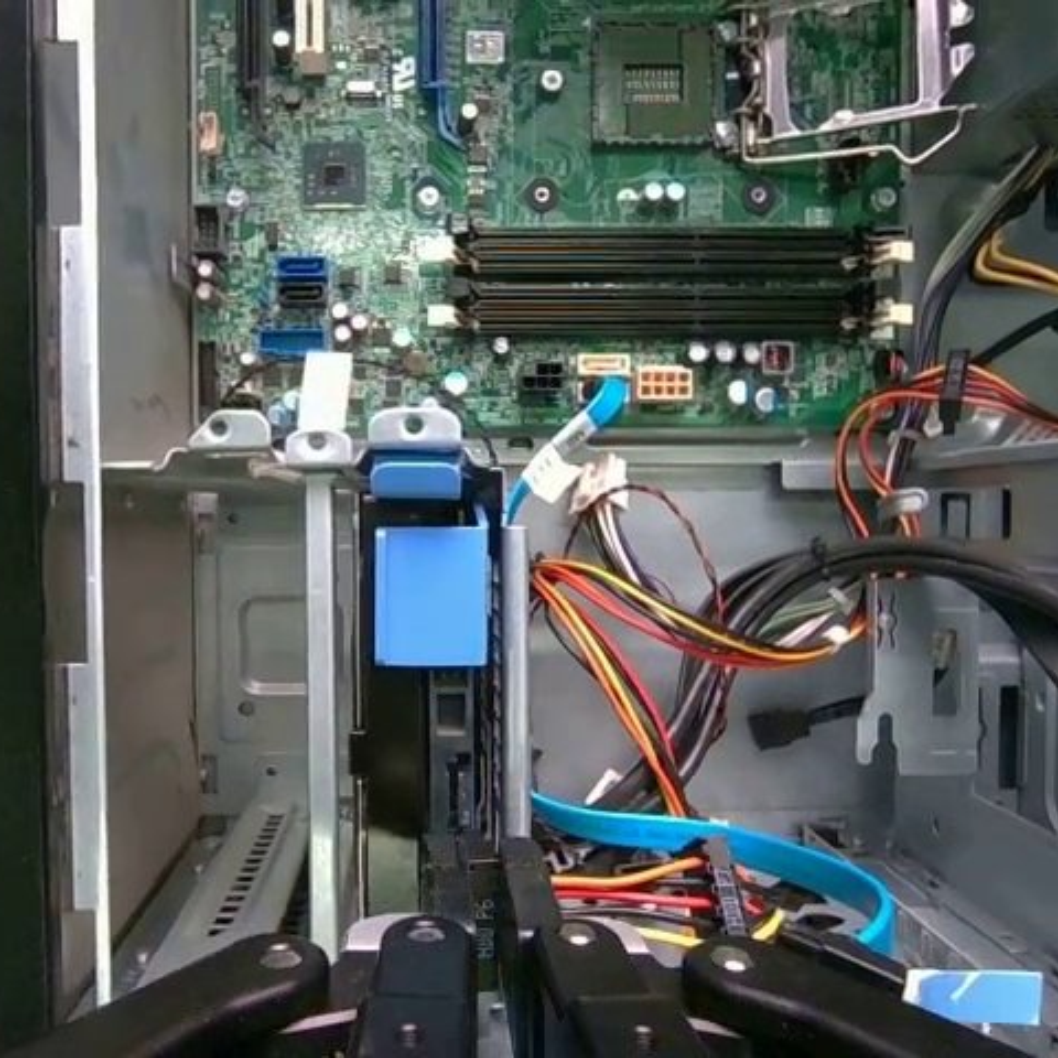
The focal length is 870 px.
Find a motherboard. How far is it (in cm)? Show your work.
Position in the image: (499, 199)
Edges: (195, 217), (898, 217)
Span in the image = 898 - 195 = 703 px
Actual span: about 24.6 cm
Depth = focal length * actual span / span in the image = 870 * 24.6 / 703 = 30.4 cm
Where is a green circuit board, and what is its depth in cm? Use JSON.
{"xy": [318, 164], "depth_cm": 30.2}
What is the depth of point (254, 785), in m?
0.32
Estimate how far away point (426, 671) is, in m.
0.17
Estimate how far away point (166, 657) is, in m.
0.28
